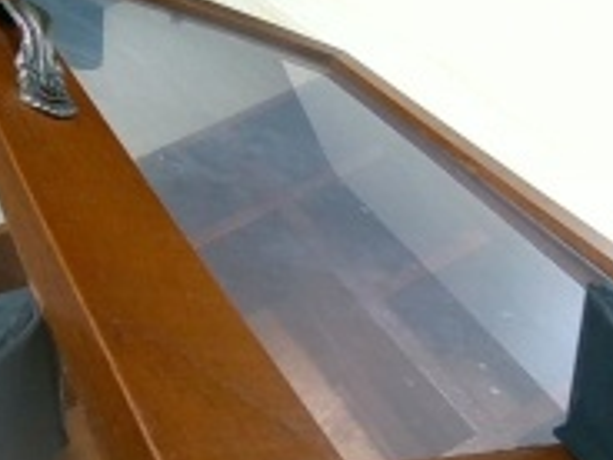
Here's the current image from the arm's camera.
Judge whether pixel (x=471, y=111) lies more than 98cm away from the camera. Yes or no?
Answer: no
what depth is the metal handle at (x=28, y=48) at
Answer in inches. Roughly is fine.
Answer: approx. 6in
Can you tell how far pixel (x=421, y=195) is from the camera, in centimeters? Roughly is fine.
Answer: approx. 26cm
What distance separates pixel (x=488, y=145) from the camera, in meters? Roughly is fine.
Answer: approx. 0.38m
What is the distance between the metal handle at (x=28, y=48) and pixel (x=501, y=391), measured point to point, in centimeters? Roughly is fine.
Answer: approx. 13cm
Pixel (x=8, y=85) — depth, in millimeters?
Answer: approx. 144mm
